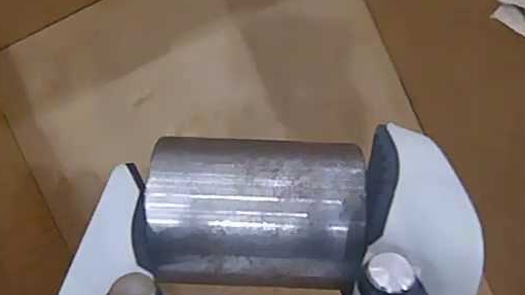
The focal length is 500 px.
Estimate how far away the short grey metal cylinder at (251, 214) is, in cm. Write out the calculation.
Real span: about 3.4 cm
Edge pixels: (248, 285), (255, 140)
Span in the image = sqrt((255 - 248)^2 + (285 - 140)^2) = 145 px
Distance from the camera = focal length * real span / span in the image = 500 * 3.4 / 145 = 11.7 cm
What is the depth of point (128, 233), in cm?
10.1
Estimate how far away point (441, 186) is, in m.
0.099
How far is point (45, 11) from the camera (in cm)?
26.5
